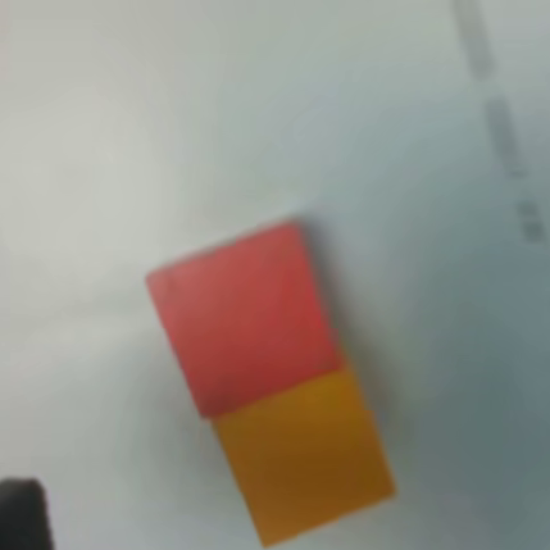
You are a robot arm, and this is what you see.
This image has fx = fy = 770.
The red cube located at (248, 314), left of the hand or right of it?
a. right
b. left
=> b.
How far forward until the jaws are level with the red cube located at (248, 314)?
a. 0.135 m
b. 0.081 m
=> b.
